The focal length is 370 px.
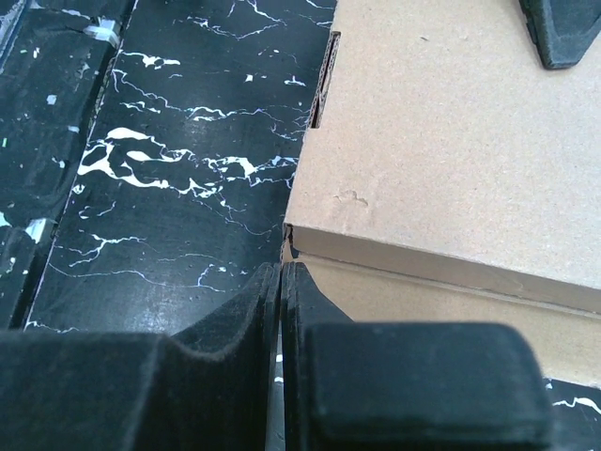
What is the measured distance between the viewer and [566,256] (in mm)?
131

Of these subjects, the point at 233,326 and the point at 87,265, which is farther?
the point at 87,265

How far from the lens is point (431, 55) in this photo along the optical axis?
15.5cm

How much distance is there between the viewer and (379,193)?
0.137 m

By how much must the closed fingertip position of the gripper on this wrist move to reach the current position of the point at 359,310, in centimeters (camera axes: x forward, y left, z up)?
(0.2, -3.2, -1.7)

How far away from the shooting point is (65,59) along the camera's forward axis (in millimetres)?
265

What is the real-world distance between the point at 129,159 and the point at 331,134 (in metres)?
0.163

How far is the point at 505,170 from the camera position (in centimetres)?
14.0

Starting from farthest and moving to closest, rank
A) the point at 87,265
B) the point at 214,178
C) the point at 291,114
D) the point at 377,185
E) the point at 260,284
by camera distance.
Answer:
the point at 291,114, the point at 214,178, the point at 87,265, the point at 377,185, the point at 260,284

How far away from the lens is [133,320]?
0.217 m

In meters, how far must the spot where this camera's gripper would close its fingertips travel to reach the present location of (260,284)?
0.032

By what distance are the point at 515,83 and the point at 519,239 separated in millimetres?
67

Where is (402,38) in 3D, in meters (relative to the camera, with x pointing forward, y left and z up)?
(0.158, -0.044, 0.082)

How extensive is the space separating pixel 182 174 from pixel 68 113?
3.63 inches

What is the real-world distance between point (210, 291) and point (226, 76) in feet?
0.526

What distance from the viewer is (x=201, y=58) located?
278 mm

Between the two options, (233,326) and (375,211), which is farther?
(375,211)

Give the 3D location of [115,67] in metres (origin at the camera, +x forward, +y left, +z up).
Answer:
(0.265, 0.135, 0.117)

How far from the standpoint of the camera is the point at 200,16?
29.0 cm

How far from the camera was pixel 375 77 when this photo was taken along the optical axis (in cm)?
15.2

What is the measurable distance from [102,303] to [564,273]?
0.754 ft

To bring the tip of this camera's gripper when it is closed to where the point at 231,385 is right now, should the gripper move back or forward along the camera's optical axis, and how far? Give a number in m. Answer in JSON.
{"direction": "back", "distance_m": 0.090}

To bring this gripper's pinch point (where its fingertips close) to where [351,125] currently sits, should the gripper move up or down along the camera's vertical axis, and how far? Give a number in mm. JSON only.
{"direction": "up", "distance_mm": 58}

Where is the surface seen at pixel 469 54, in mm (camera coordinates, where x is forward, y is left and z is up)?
(155, -71, 74)

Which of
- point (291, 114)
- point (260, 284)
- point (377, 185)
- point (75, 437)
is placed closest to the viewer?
point (75, 437)

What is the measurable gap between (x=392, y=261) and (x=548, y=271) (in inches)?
2.14

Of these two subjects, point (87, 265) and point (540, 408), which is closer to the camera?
point (540, 408)
